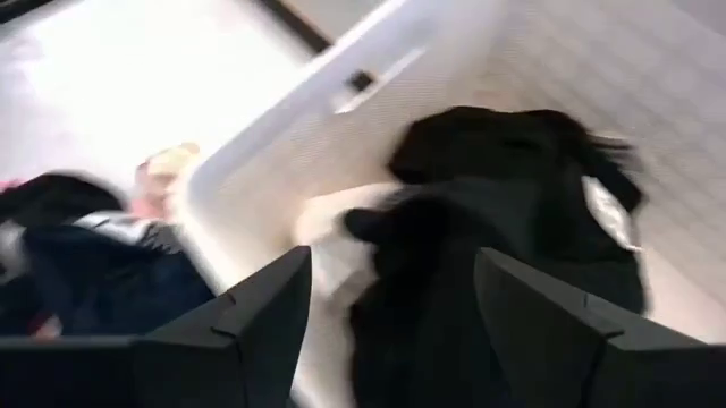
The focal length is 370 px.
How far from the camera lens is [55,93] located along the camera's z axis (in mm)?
467

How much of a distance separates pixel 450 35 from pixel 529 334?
9.27 inches

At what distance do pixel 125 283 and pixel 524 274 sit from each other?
0.296 meters

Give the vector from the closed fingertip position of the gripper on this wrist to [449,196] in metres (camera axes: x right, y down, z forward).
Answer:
(0.041, -0.021, 0.108)

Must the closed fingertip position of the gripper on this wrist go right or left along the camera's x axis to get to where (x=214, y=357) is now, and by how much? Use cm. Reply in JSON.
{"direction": "left", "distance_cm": 3.0}

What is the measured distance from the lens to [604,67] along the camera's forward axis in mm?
280

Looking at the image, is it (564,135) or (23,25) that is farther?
(23,25)

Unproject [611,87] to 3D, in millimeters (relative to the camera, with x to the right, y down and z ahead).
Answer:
(197, -89, 286)

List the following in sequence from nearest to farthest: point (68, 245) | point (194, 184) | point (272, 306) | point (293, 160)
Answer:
point (272, 306) < point (194, 184) < point (293, 160) < point (68, 245)

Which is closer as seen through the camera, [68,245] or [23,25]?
[68,245]

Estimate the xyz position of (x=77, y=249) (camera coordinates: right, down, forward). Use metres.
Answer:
(-0.228, 0.039, 0.293)

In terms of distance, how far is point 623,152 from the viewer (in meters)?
0.314

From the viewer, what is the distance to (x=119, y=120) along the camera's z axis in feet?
1.488

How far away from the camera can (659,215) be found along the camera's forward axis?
1.086 ft

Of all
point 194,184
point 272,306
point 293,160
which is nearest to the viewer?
point 272,306

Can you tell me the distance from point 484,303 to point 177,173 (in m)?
0.357

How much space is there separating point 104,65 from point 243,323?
573mm

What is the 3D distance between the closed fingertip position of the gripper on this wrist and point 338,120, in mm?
152

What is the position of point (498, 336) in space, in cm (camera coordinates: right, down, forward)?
(3.4, 3.4, 9.2)

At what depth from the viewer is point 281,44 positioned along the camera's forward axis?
50.9 cm

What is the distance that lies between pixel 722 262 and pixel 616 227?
0.148 m

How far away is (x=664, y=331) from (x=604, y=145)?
310mm

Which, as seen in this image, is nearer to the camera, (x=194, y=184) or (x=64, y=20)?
(x=194, y=184)

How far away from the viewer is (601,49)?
0.893ft

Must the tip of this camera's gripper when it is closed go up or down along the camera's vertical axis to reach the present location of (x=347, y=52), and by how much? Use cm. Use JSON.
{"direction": "up", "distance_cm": 10.1}

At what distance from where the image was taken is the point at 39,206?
33.4 cm

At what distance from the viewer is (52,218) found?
32.5 cm
